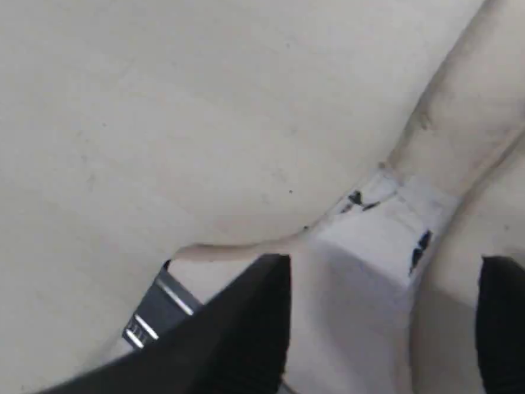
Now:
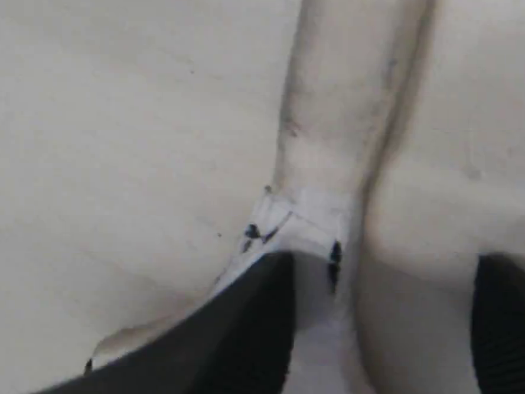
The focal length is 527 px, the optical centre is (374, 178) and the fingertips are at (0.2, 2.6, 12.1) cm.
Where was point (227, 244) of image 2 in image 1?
[299, 202]
